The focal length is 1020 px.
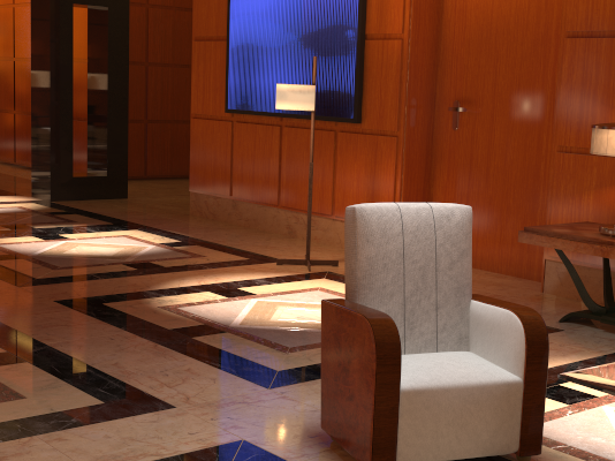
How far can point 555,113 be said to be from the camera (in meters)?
7.26

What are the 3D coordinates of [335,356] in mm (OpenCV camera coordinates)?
(111, 494, 3984)

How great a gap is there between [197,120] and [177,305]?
15.0 ft

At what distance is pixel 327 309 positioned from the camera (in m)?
4.06

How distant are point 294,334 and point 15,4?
11503mm

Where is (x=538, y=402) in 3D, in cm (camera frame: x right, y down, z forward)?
(89, 67, 389)

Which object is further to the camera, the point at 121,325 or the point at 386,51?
the point at 386,51

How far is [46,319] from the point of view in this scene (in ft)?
19.9

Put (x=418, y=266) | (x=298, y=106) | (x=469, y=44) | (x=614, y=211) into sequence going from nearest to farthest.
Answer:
(x=418, y=266) < (x=614, y=211) < (x=298, y=106) < (x=469, y=44)

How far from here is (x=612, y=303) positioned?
21.1ft

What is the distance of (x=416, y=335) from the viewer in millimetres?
4106

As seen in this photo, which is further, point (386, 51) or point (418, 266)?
point (386, 51)

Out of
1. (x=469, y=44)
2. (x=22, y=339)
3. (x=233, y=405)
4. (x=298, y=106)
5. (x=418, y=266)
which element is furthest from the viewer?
(x=469, y=44)

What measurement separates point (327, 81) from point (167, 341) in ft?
13.3

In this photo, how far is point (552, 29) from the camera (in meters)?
7.67

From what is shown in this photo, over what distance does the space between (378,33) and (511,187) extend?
177 centimetres

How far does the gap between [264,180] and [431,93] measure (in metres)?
2.12

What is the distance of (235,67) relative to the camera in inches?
400

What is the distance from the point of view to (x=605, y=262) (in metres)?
6.56

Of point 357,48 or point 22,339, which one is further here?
point 357,48

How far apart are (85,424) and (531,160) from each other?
4.70m

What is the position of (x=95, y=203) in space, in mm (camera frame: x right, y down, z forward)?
(-2424, -307, 11820)

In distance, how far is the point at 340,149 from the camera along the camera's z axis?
29.8ft
